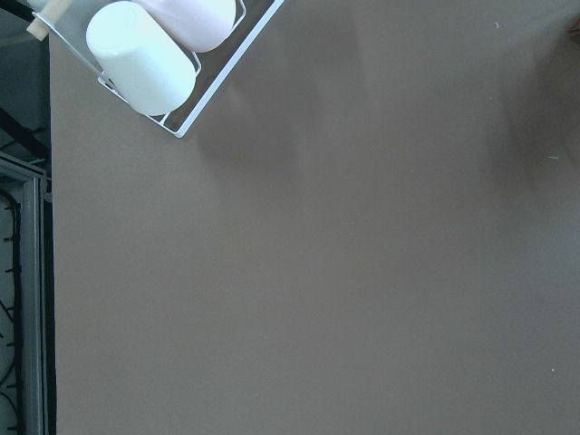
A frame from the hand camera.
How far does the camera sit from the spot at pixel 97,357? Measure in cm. roughly 47 centimetres
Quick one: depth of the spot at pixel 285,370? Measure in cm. roughly 44 centimetres
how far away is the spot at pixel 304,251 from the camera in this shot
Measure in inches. roughly 18 inches
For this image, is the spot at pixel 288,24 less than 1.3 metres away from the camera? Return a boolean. true
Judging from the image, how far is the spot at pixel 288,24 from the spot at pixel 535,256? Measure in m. roughly 0.38 metres
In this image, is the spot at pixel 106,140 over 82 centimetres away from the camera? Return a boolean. false
